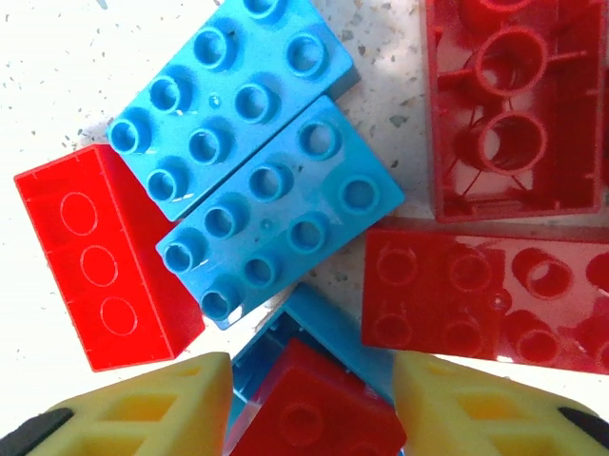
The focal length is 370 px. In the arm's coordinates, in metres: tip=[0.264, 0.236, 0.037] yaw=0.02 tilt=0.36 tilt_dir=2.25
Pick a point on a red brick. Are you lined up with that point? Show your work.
Red brick: at (309, 417)
Going straight down, the gripper lands at: (311, 369)
Error right in the picture ≈ 0.003 m
Error up in the picture ≈ -0.004 m
Picture right, in the arm's axes = (cos(yaw), sin(yaw)) = (cos(0.02), sin(0.02)) = (1.000, 0.020)
Picture up, in the arm's axes = (-sin(yaw), cos(yaw)) = (-0.020, 1.000)
Move = error right × picture right + error up × picture up = 0.003 × (1.000, 0.020) + (-0.004) × (-0.020, 1.000) = (0.003, -0.004) m
Goal = tip + move = (0.264, 0.236) + (0.003, -0.004) = (0.267, 0.232) m
Length of the move = √(0.003² + (-0.004)²) = 0.005 m
Lined up (within 0.02 m)? 0.005 < 0.02, so yes
